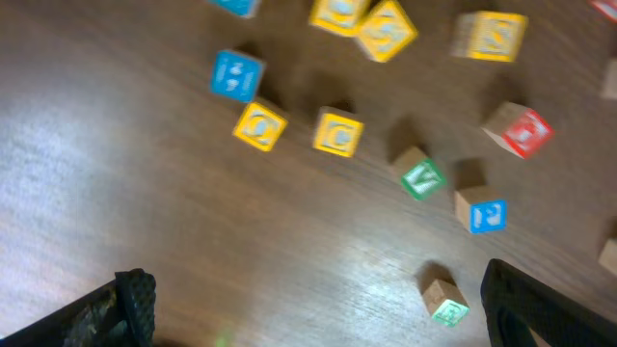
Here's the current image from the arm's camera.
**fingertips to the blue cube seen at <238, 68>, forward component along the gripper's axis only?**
It's 0.16 metres.

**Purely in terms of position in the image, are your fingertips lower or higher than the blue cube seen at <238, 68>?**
In the image, the fingertips appear lower than the blue cube seen at <238, 68>.

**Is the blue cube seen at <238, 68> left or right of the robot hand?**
Left for the blue cube seen at <238, 68>.

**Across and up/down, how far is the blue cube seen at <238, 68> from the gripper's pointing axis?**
You'd move 0.05 metres to the left and 0.04 metres up.

